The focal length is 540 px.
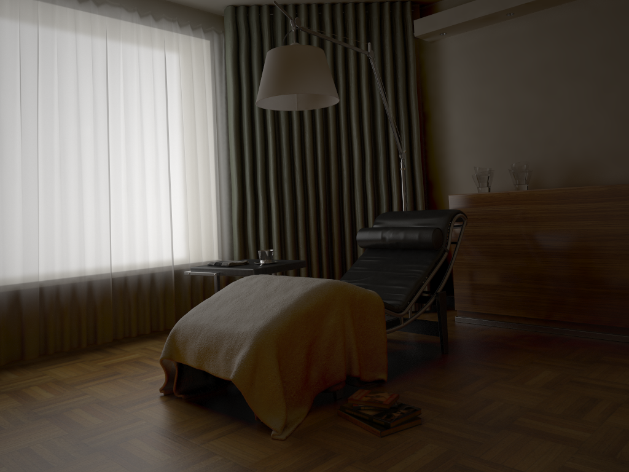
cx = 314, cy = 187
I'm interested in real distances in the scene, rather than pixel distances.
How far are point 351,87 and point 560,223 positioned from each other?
6.14ft

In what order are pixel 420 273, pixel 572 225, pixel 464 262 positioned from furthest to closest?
1. pixel 464 262
2. pixel 572 225
3. pixel 420 273

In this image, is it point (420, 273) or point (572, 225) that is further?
point (572, 225)

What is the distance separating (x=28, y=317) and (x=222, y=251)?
143 cm

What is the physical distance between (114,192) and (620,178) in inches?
131

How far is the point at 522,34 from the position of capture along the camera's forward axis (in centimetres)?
393

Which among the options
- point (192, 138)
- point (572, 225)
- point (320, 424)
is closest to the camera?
point (320, 424)

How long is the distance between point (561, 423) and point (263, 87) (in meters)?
1.98

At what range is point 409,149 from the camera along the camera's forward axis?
14.1ft

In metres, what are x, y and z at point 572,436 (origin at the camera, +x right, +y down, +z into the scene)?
(0.90, 0.87, 1.90)

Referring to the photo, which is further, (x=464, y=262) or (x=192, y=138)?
(x=192, y=138)

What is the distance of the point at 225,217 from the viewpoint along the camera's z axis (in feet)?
14.0

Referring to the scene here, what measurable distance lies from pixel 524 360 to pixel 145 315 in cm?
243

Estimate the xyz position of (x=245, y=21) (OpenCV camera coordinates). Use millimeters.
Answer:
(-546, -1305, 4285)

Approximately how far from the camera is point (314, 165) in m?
4.29

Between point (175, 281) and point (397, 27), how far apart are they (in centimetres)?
261

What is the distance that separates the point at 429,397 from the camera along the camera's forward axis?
2.35m

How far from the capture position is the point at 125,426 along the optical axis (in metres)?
2.17

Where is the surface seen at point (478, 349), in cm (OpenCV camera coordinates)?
(93, 92, 308)

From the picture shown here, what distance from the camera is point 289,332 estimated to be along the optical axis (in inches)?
86.2

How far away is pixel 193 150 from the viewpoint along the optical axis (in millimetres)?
4101

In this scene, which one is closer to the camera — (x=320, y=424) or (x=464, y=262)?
(x=320, y=424)

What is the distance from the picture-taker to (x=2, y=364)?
3065mm
